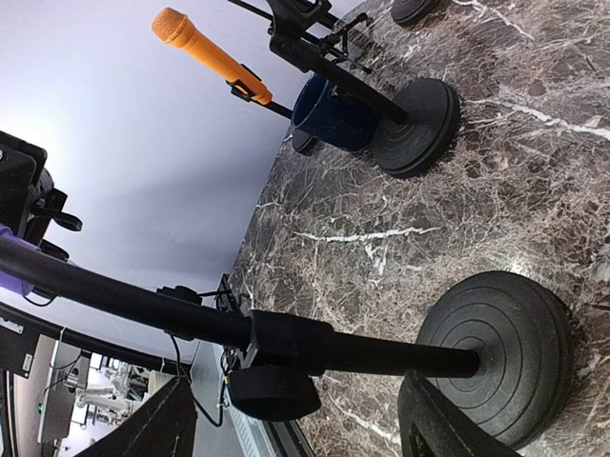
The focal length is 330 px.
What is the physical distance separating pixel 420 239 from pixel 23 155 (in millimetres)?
298

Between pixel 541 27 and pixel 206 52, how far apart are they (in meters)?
0.404

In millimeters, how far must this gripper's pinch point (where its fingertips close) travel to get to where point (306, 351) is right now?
14

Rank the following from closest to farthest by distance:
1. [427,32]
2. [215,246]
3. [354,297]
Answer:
[354,297] → [427,32] → [215,246]

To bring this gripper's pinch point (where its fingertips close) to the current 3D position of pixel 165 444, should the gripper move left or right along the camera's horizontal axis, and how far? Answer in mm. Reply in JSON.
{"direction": "left", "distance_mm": 35}

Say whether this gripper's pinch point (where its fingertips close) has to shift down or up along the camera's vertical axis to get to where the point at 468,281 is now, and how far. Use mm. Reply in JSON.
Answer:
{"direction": "up", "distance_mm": 20}

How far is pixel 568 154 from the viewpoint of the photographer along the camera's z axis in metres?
0.153

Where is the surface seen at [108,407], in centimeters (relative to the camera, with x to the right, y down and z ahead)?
(-79.9, 76.1, 108.6)

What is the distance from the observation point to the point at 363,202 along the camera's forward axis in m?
0.354

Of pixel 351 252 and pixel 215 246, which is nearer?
pixel 351 252

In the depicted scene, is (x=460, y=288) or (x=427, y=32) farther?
(x=427, y=32)

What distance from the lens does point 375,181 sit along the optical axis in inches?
13.69

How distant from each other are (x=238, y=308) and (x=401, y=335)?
0.427 meters

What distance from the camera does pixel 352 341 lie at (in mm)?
113

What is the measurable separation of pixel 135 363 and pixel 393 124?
0.813m

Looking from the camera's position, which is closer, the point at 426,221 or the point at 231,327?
the point at 231,327

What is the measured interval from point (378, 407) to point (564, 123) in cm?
25.1

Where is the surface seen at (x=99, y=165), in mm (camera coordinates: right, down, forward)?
(-445, -145, 639)

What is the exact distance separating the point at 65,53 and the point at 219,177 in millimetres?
501

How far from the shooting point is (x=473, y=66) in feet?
0.830

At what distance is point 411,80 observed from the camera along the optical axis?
34.1 cm

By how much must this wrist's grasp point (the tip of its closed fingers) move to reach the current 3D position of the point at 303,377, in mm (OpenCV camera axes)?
(2, -10, -7)

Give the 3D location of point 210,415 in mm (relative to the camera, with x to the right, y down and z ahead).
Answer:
(-168, 365, 553)

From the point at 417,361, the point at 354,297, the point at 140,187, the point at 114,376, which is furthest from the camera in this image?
the point at 114,376

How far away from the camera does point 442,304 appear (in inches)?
7.36

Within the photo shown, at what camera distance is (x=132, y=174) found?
2.195ft

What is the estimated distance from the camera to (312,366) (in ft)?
0.334
